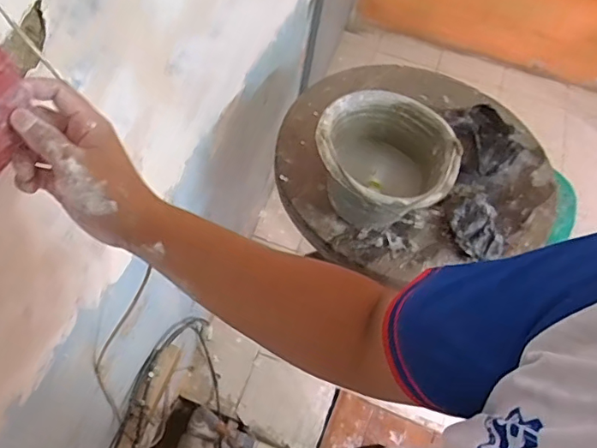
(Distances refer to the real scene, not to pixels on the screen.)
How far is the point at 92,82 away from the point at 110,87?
0.025 meters

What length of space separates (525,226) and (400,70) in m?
0.477

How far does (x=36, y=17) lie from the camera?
0.430 m

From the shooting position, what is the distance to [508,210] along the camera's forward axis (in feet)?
3.554

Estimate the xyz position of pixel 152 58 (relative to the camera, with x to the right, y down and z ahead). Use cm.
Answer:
(-19.0, -21.3, 65.7)

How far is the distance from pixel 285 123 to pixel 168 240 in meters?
0.781

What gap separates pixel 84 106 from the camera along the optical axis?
1.321 ft

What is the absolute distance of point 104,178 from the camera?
38.4cm

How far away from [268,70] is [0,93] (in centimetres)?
99.8

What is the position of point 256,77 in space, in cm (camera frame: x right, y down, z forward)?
(-10.5, -35.6, 125.9)

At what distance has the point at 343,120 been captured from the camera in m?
1.000

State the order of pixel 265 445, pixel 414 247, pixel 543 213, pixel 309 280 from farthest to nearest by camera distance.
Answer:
pixel 265 445 → pixel 543 213 → pixel 414 247 → pixel 309 280

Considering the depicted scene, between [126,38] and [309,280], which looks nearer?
[309,280]

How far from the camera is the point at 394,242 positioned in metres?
1.001

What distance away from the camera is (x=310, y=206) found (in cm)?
101.3

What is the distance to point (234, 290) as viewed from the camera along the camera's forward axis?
430 mm

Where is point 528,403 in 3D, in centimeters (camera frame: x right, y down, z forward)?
(11.3, 8.9, 25.5)

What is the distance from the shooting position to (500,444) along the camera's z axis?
0.256 meters

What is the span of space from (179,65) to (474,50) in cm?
222.4

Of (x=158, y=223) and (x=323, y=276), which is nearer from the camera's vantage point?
(x=158, y=223)

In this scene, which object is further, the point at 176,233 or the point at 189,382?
the point at 189,382

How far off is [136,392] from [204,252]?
77.8 cm

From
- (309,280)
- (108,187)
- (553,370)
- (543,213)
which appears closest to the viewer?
(553,370)
